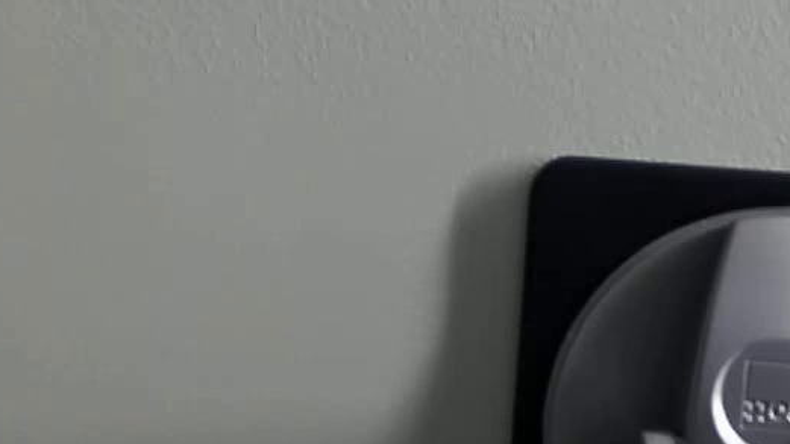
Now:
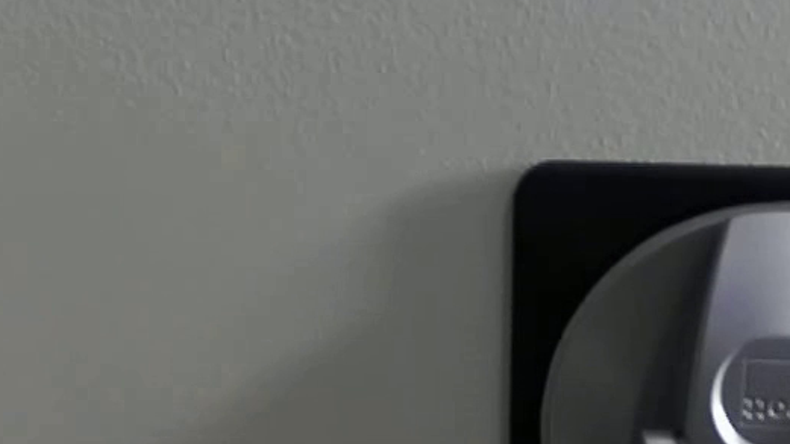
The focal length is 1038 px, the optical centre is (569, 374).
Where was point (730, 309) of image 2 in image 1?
moved
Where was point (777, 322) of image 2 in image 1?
moved
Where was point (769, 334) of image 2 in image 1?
moved
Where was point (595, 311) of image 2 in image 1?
moved
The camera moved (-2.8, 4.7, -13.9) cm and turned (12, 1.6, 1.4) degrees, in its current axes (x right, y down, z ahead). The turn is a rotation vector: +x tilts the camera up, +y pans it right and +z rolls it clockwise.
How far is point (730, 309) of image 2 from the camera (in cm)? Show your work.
Same point in image 1: it moved, so can't triangulate
Depth by eye ≈ 17.0 cm
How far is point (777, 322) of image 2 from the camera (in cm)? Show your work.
Same point in image 1: it moved, so can't triangulate
Depth by eye ≈ 16.9 cm
